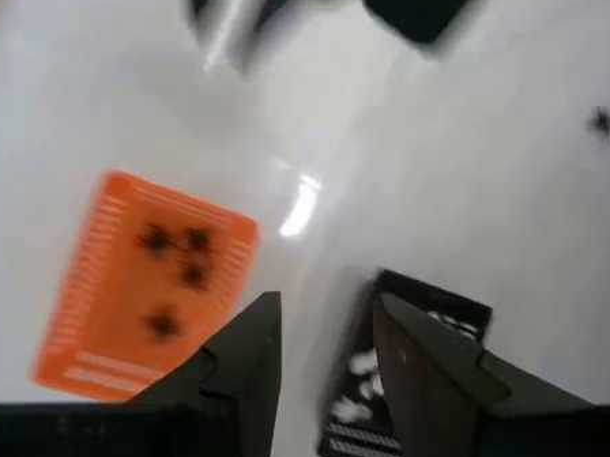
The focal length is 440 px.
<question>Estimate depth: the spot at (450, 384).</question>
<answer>about 0.067 metres</answer>
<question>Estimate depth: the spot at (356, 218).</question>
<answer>about 0.397 metres</answer>
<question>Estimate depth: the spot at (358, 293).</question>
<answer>about 0.400 metres</answer>
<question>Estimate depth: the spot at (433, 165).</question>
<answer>about 0.415 metres</answer>
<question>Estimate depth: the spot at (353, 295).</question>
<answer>about 0.398 metres</answer>
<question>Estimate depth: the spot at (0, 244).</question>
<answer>about 0.326 metres</answer>
